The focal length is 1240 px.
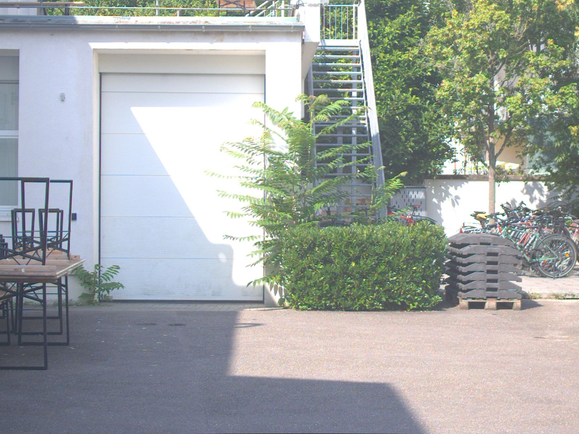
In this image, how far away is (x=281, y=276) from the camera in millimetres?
17180

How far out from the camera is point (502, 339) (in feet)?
43.2

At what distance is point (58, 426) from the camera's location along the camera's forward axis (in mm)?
7755

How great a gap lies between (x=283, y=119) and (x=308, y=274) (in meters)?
2.87

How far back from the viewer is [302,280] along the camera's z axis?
1576 centimetres

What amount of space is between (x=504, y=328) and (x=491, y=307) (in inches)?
81.4

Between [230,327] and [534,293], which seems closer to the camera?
[230,327]

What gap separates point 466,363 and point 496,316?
15.0ft

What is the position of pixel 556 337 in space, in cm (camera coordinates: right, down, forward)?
(298, 134, 1382)

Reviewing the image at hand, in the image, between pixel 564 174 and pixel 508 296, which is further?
pixel 564 174

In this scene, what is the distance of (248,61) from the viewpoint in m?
18.2

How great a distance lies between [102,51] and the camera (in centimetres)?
1759

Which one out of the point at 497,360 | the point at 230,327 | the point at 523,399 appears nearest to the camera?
the point at 523,399

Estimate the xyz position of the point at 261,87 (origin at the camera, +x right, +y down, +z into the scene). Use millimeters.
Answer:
(-418, -1903, 18349)

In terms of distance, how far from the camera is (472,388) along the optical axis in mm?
9508

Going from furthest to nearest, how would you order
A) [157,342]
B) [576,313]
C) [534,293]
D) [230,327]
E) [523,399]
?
[534,293] > [576,313] > [230,327] > [157,342] > [523,399]

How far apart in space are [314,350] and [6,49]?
795 cm

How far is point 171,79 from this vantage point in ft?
60.1

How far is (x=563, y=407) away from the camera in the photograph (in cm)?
884

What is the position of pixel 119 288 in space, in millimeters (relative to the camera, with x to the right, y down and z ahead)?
(-2388, 992, 17468)

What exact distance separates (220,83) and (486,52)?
709cm

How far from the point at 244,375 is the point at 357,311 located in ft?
18.8

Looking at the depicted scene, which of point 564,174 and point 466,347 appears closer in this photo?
point 466,347
